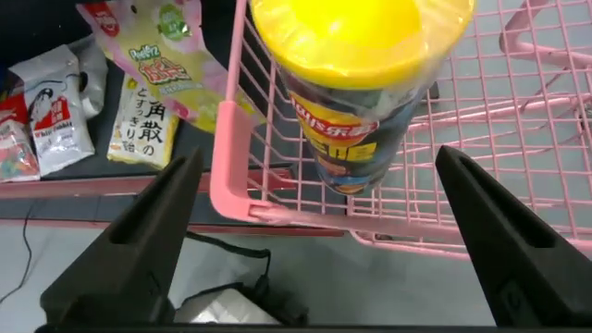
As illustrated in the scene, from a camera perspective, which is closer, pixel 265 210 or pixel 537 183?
pixel 265 210

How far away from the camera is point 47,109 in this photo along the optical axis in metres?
0.567

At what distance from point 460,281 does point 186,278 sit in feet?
2.769

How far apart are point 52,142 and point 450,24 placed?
68.7 centimetres

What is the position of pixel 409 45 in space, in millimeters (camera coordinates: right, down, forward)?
(34, -37, 92)

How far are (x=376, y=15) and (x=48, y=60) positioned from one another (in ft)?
2.278

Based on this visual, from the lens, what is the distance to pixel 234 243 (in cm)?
101.4

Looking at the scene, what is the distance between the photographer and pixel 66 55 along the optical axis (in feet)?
1.842

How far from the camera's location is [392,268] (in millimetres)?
826

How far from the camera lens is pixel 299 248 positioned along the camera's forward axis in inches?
36.64

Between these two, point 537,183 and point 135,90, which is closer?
point 135,90

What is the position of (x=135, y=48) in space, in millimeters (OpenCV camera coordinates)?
(-183, -137, 351)

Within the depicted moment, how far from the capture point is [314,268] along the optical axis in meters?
0.900

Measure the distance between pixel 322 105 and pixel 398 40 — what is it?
3.6 centimetres

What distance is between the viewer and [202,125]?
0.449 metres

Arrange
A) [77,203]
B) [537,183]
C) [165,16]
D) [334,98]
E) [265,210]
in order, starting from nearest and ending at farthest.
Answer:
[334,98], [265,210], [165,16], [537,183], [77,203]

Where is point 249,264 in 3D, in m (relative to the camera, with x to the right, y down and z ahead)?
(-0.146, 0.309, 0.979)

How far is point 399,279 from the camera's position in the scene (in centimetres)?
81.7

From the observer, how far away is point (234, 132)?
212mm

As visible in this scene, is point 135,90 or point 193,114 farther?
point 135,90

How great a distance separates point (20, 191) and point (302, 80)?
2.621 ft

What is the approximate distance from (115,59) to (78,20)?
32.6 cm

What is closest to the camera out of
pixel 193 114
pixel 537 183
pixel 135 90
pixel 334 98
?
pixel 334 98
